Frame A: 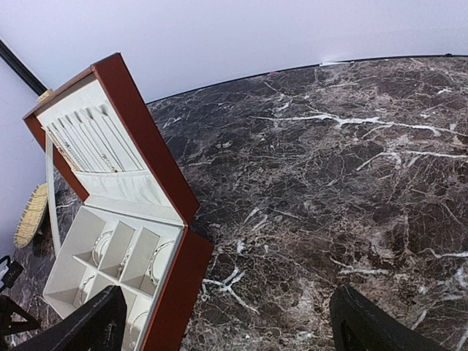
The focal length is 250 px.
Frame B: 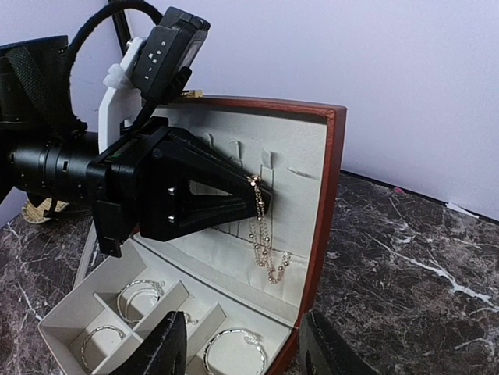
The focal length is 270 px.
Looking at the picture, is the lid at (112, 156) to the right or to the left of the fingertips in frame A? left
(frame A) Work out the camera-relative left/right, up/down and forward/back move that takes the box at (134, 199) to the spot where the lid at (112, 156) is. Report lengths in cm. 1 left / 5 up / 3 back
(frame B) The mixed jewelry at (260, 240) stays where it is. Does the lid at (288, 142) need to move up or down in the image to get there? down
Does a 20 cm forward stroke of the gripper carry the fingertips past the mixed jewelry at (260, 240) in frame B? Yep
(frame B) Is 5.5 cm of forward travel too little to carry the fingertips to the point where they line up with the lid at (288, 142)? Yep
